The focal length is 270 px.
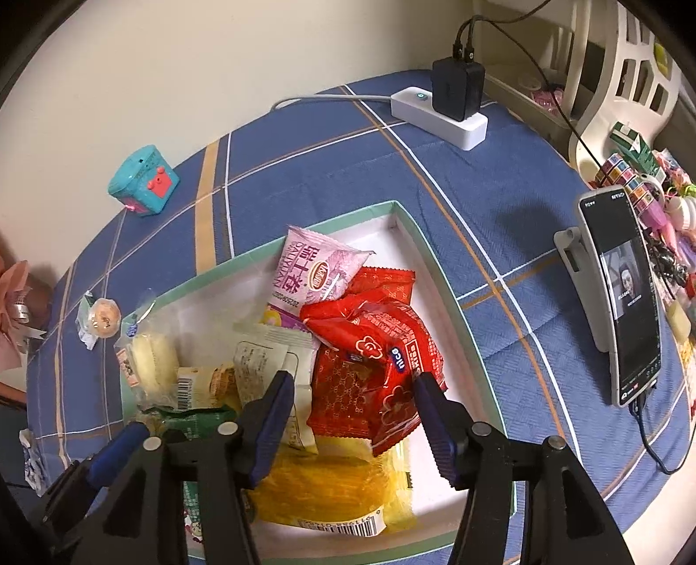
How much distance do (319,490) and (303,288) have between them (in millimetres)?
115

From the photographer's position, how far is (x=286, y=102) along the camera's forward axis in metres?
0.357

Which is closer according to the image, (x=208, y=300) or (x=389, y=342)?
(x=389, y=342)

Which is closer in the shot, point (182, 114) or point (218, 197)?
point (218, 197)

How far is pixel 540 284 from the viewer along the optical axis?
0.569 ft

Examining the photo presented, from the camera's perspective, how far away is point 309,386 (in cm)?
13.5

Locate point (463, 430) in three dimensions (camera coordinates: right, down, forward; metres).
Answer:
(0.037, 0.046, 0.071)

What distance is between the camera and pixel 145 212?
0.308 m

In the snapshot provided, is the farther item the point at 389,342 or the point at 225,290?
the point at 225,290

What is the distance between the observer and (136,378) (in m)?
0.155

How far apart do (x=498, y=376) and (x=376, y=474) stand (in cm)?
10.3

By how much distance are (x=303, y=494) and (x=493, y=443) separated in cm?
10.0

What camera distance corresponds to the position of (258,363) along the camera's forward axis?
0.469 feet

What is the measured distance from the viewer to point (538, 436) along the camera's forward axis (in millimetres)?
127

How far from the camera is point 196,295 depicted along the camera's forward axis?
21.7 centimetres

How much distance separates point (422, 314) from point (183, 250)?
25.3 centimetres

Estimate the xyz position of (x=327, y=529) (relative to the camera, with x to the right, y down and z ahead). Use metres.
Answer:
(-0.011, 0.125, 0.095)
